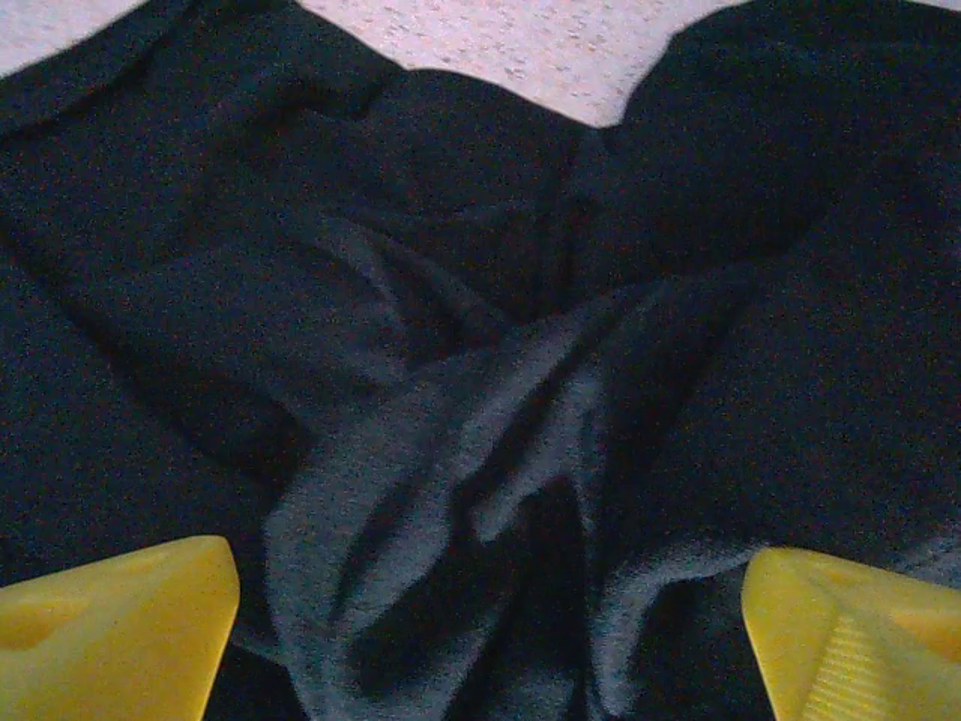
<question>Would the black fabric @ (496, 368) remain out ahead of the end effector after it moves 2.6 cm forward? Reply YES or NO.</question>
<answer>YES</answer>
